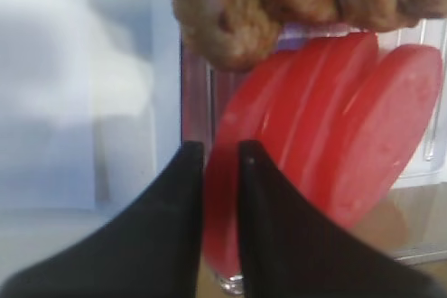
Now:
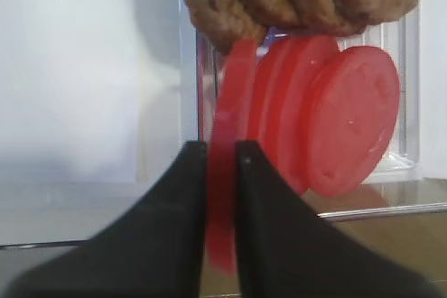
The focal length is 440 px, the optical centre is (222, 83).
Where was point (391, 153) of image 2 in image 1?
[412, 158]
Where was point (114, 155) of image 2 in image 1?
[64, 175]
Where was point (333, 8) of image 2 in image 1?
[394, 6]
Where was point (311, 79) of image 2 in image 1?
[347, 100]
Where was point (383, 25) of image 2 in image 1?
hidden
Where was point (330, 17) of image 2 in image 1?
[389, 20]
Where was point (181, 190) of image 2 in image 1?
on the gripper
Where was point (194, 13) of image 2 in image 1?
[191, 34]
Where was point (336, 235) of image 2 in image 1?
on the gripper
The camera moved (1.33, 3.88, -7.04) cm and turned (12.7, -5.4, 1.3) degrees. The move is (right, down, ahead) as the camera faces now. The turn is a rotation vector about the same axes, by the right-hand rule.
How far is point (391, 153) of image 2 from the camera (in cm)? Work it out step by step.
In image 1: (412, 158)
Lens distortion: small
Corrected for the turn = (412, 158) rotated by (-12.7, 5.4, -1.3) degrees = (482, 265)
Parallax in y = 265 - 153 = 112 px
Pixels from centre = 265 - 83 = 182 px
Depth = (focal length * move down - pixels from centre * move ahead) / parallax = (440 * 3.88 - 182 * (-7.04)) / 112 = (1707.2 - (-1281.28)) / 112 = 2988.48 / 112 = 26.7 cm
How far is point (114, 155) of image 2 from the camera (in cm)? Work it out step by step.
In image 1: (64, 175)
Lens distortion: small
Corrected for the turn = (64, 175) rotated by (-12.7, 5.4, -1.3) degrees = (103, 282)
Parallax in y = 282 - 155 = 127 px
Pixels from centre = 282 - 83 = 199 px
Depth = (focal length * move down - pixels from centre * move ahead) / parallax = (440 * 3.88 - 199 * (-7.04)) / 127 = (1707.2 - (-1400.96)) / 127 = 3108.16 / 127 = 24.5 cm
